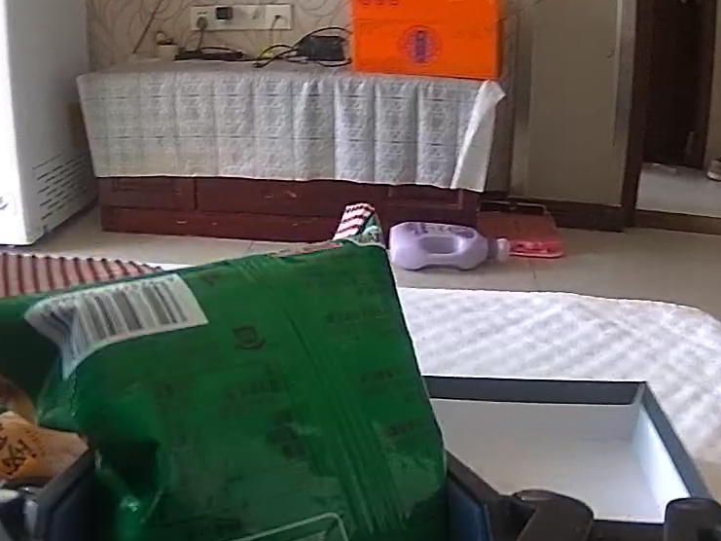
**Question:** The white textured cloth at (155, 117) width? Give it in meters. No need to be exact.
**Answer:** Around 0.32 meters across.

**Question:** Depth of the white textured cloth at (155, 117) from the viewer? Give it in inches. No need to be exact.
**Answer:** Around 82 inches.

